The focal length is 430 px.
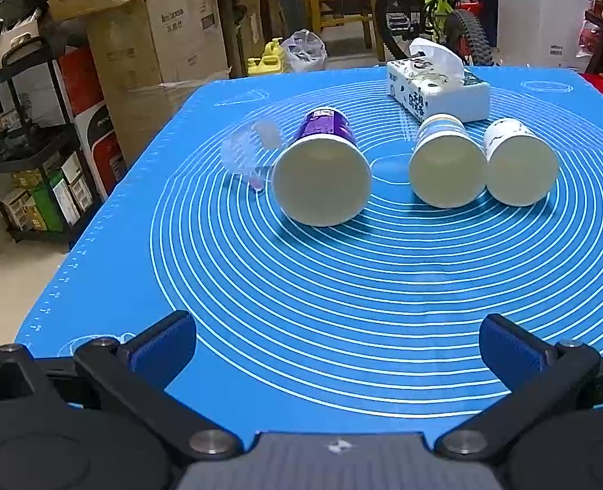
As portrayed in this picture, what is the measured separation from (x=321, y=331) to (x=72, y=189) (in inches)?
44.09

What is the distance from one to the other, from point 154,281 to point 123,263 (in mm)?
46

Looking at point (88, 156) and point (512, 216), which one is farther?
point (88, 156)

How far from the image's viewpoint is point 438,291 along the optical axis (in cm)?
28.9

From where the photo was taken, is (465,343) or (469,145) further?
(469,145)

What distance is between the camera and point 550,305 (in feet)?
0.853

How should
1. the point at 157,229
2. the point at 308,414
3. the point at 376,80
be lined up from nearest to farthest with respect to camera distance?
the point at 308,414, the point at 157,229, the point at 376,80

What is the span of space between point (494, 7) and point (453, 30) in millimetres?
1212

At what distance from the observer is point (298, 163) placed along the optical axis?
0.331 metres

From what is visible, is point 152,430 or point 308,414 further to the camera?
point 308,414

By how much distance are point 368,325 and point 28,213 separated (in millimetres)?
1245

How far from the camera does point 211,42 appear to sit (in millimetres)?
1235

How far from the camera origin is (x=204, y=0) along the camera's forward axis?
114.1 centimetres

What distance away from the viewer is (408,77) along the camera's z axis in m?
0.490

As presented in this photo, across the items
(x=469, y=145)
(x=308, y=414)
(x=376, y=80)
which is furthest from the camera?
(x=376, y=80)

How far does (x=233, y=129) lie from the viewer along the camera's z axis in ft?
1.788

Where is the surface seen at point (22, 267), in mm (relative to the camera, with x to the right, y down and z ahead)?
(-862, 84, 1127)

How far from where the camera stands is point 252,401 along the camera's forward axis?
24.5 cm

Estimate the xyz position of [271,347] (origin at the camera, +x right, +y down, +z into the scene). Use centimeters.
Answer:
(-2.0, 6.6, 27.5)

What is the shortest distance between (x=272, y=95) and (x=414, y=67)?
0.747 feet

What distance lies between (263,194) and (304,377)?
209 millimetres

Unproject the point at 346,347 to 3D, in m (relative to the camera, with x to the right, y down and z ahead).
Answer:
(0.027, 0.065, 0.266)

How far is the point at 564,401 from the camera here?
0.226 feet
